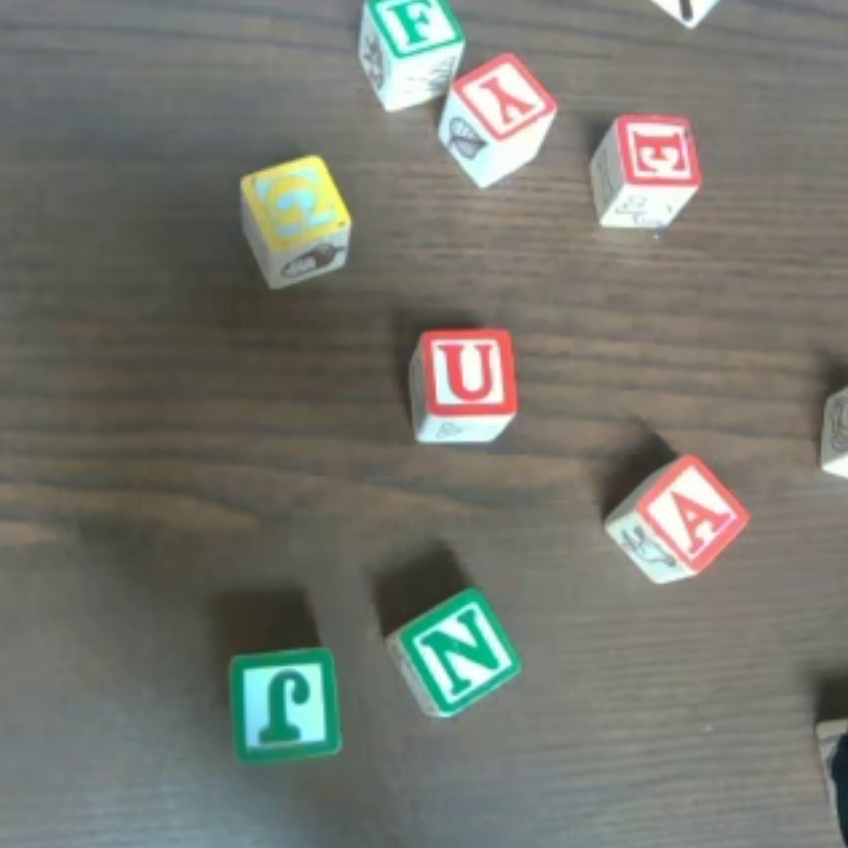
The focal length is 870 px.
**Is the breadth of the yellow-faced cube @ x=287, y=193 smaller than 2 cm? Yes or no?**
No.

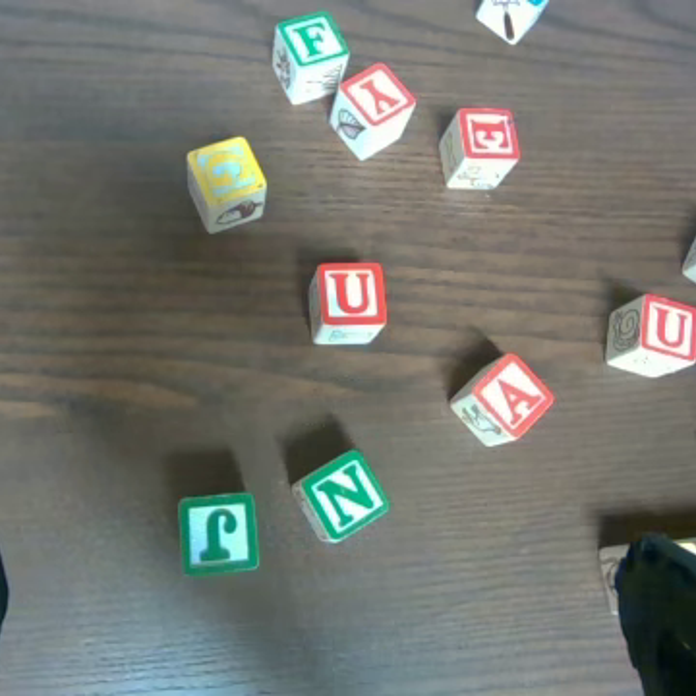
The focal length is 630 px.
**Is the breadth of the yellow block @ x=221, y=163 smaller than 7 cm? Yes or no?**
Yes.

